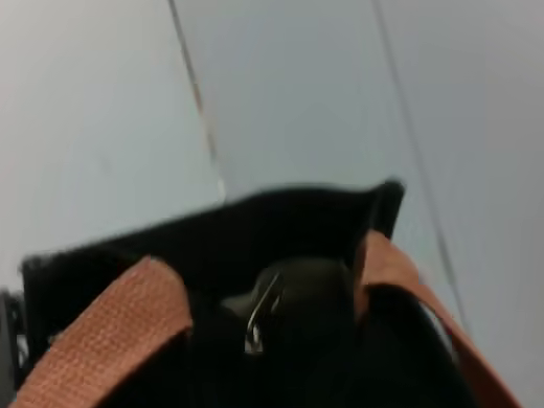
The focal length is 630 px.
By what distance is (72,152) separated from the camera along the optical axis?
2.823 feet

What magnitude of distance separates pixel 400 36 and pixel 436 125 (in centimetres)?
9.5

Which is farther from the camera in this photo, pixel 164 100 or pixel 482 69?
pixel 164 100

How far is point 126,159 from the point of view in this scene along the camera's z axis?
895 millimetres

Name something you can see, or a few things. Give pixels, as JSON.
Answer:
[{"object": "silver zipper", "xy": [258, 313]}]

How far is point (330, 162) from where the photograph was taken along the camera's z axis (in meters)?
0.735

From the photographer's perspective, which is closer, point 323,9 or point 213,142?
point 323,9

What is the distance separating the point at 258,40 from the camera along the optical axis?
0.801m

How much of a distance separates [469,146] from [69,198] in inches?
20.75

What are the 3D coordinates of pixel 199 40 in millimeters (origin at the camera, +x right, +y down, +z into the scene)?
(-104, -235, 914)

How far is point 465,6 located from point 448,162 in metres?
0.141

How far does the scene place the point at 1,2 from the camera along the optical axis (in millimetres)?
837

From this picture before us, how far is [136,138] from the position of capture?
35.65 inches

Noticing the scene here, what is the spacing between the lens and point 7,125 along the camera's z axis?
82.5cm

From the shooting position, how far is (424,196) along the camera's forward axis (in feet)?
2.071

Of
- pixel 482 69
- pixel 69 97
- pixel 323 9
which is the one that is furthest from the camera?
pixel 69 97

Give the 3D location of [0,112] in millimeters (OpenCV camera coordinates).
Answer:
(-344, -116, 823)

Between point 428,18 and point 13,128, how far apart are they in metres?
0.539
